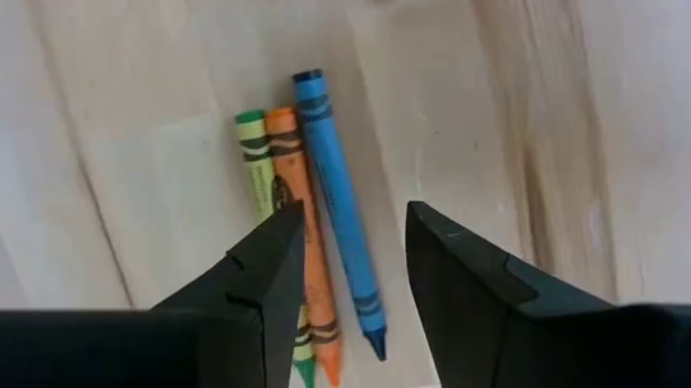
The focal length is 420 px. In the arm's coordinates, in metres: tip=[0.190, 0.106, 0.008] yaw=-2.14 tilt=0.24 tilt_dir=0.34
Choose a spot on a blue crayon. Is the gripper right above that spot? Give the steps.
Blue crayon: at (339, 232)
Where the gripper would land: (367, 205)
Error right in the picture ≈ -0.007 m
Error up in the picture ≈ -0.007 m
Picture right, in the arm's axes = (cos(yaw), sin(yaw)) = (cos(-2.14), sin(-2.14)) = (-0.539, -0.842)
Picture up, in the arm's axes = (-sin(yaw), cos(yaw)) = (0.842, -0.539)
Move = error right × picture right + error up × picture up = -0.007 × (-0.539, -0.842) + (-0.007) × (0.842, -0.539) = (-0.002, 0.010) m
Target = tip + move = (0.190, 0.106) + (-0.002, 0.010) = (0.188, 0.116) m
Length of the move = √((-0.002)² + 0.010²) = 0.010 m
Lined up (within 0.02 m)? 0.010 < 0.02, so yes
